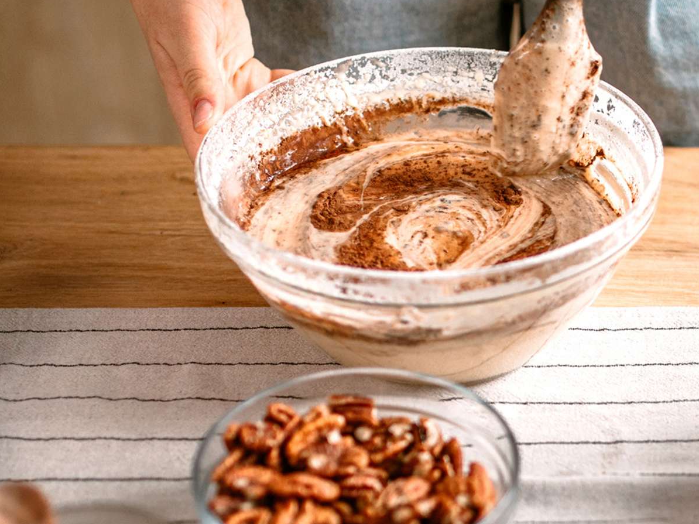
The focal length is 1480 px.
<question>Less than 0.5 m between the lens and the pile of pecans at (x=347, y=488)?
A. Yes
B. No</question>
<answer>B.</answer>
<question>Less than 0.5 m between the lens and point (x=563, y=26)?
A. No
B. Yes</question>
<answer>A.</answer>
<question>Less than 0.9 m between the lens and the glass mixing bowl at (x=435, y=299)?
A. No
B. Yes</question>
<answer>B.</answer>
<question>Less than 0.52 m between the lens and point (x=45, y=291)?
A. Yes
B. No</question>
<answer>B.</answer>
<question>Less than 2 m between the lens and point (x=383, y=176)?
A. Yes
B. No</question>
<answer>A.</answer>
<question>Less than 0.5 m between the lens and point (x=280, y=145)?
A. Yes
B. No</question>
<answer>B.</answer>
